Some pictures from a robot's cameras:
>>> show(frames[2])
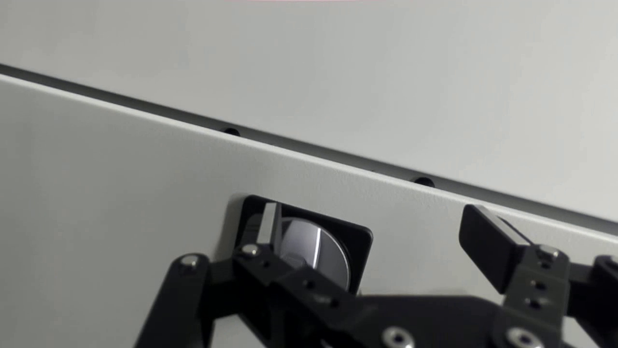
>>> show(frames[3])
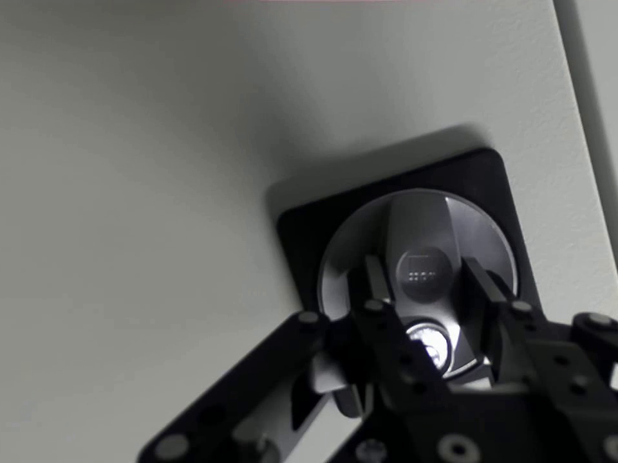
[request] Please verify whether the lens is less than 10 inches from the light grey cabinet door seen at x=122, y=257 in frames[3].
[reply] yes
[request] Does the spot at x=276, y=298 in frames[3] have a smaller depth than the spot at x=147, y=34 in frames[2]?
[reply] yes
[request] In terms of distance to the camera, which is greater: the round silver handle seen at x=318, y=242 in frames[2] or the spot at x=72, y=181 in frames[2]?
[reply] spot at x=72, y=181 in frames[2]
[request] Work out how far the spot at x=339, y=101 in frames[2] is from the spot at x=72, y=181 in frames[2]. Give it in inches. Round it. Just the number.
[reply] 9
